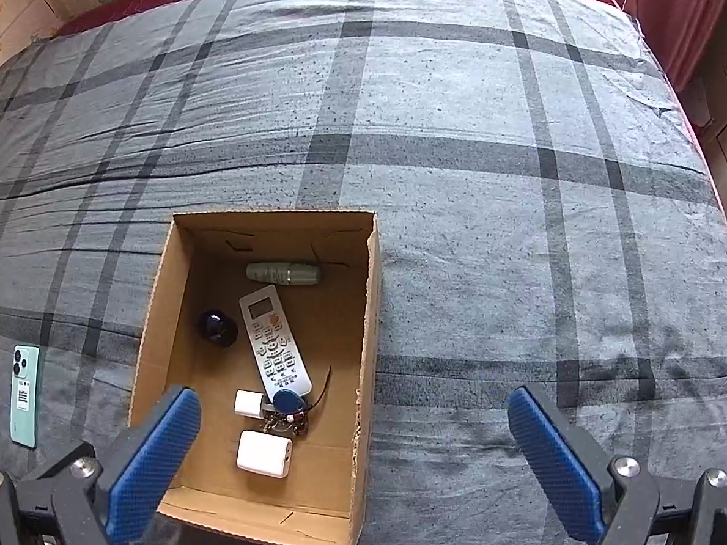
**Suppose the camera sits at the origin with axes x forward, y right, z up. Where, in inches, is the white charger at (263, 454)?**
[13.6, -3.7, -7.1]

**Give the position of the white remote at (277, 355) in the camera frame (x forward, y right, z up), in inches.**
[15.3, -3.3, -3.2]

